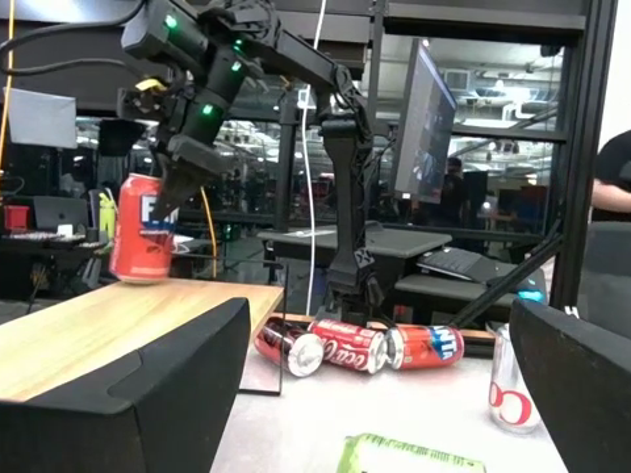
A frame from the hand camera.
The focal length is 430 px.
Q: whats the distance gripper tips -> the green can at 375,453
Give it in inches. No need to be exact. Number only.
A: 11
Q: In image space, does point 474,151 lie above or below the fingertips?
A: above
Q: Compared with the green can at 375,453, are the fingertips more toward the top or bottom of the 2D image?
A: top
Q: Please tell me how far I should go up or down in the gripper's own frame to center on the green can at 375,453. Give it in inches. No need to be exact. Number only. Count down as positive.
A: 9
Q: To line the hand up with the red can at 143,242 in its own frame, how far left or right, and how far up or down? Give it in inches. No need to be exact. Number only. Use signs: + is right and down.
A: (-9, 4)
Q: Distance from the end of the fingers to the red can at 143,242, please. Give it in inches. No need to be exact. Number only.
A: 17
